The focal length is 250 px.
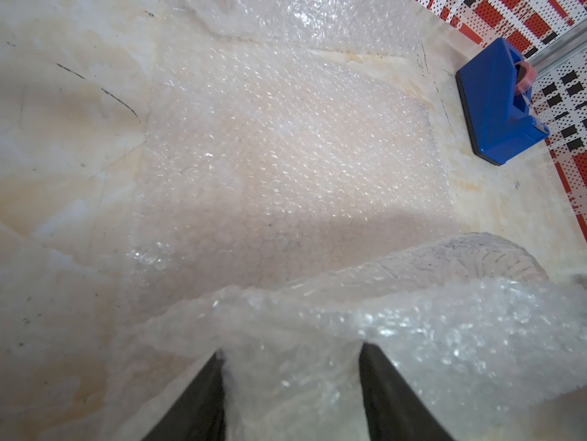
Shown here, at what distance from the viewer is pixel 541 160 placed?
0.469 m

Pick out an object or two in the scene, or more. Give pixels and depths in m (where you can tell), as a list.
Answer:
- translucent bubble wrap sheet (283,153): 0.192 m
- clear glass cylinder vase (503,255)

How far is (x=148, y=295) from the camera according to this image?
129 millimetres

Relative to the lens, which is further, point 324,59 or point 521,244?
point 521,244

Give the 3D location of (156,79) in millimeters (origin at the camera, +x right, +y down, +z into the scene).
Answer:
(-91, -88, 164)

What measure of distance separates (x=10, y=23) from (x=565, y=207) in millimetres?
738

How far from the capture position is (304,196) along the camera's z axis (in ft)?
0.621

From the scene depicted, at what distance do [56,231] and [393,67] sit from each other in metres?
0.360

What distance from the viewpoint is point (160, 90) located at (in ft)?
0.533

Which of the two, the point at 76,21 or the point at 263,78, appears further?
the point at 263,78

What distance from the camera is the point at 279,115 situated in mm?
200

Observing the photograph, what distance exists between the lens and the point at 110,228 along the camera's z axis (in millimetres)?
130

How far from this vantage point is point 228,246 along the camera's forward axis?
0.154 m

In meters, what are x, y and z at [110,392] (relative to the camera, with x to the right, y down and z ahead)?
(-0.083, 0.073, 0.113)

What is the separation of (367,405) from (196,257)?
0.355 feet

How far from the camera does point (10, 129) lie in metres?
0.123

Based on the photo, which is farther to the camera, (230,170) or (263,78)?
(263,78)

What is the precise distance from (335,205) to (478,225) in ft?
0.695
